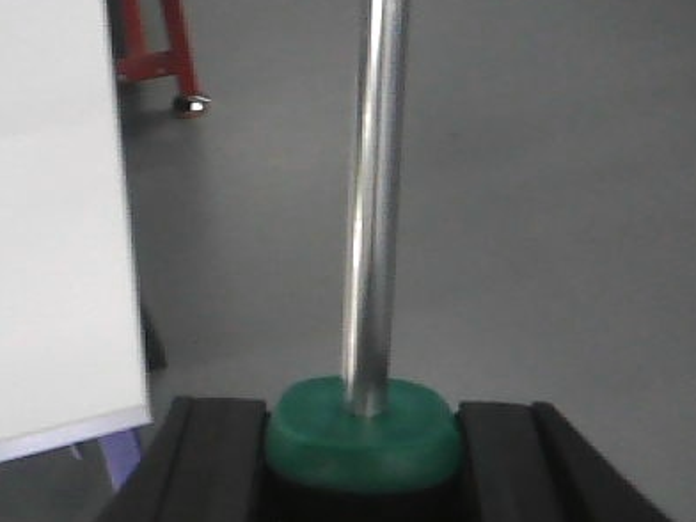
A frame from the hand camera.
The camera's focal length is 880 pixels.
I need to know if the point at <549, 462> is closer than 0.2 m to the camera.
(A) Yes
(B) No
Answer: (A)
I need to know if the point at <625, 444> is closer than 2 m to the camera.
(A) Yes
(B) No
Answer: (A)
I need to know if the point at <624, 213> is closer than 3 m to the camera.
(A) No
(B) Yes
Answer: (B)
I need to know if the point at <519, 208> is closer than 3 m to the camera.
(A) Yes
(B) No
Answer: (A)
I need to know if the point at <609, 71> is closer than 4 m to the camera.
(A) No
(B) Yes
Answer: (B)
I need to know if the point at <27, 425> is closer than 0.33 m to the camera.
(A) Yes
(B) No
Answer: (B)
